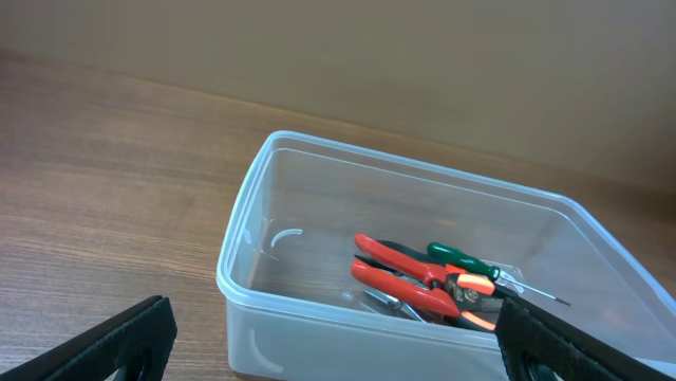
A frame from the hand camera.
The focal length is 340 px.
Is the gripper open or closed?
It's open.

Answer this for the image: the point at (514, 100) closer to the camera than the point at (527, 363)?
Nope

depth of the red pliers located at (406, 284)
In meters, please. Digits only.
0.296

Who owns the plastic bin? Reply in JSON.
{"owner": null, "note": "can't tell from the photo"}

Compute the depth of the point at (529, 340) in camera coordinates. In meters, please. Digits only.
0.080

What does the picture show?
A clear plastic bin holding a few hand tools, including one with red handles and a green-handled screwdriver, sits on a wooden surface between two dark gripper fingers.

